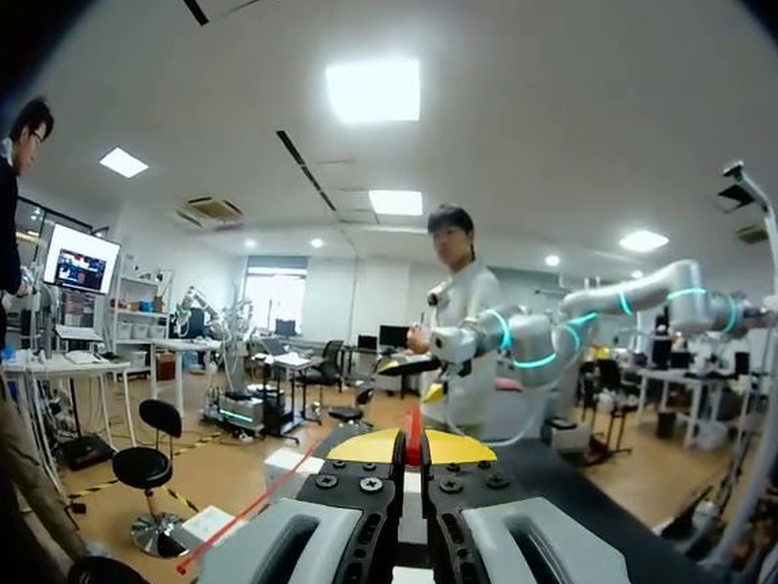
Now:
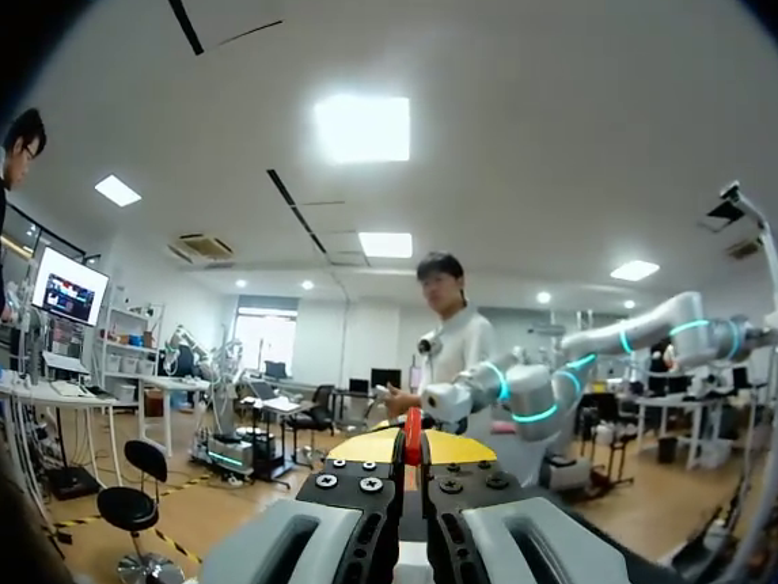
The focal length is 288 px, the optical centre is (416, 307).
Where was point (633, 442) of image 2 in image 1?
[633, 413]
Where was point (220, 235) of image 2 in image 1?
[229, 197]
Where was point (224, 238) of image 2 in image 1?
[233, 200]
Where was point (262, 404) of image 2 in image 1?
[273, 359]
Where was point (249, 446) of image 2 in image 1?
[259, 402]
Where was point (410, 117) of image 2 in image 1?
[420, 78]
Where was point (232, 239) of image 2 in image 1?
[242, 200]
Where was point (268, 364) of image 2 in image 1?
[278, 322]
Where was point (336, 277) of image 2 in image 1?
[346, 235]
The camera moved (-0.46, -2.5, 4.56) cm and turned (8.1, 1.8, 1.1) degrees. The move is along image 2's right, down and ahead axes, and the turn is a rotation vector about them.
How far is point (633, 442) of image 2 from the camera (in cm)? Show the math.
Match in image 1: (633, 413)
Lens distortion: too large to triangulate
Depth by eye ≈ 306.5 cm
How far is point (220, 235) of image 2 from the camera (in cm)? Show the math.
Match in image 1: (229, 197)
Lens distortion: too large to triangulate
Depth by eye ≈ 300.2 cm
